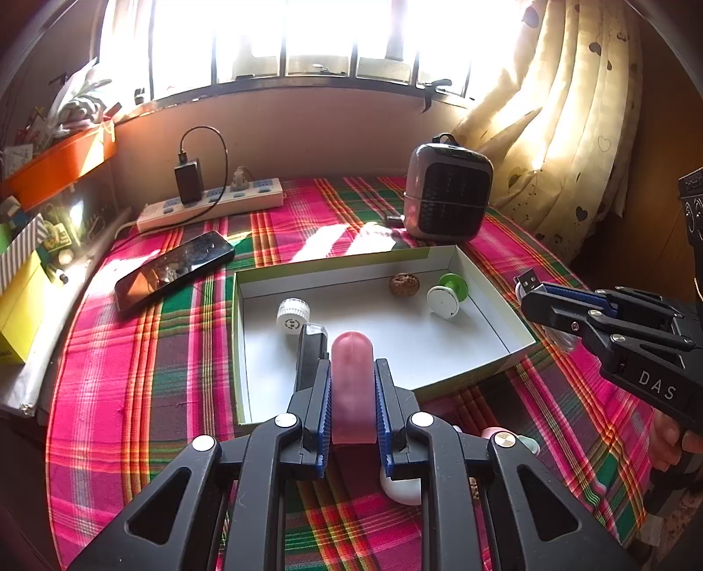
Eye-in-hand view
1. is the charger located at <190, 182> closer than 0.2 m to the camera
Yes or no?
no
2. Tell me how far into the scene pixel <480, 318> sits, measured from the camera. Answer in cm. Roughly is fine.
26 cm
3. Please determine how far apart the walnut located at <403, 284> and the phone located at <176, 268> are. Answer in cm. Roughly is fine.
26 cm
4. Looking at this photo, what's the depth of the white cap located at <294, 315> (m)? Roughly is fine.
0.21 m
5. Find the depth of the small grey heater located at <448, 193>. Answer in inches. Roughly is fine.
12 in
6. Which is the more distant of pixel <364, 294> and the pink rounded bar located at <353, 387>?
pixel <364, 294>
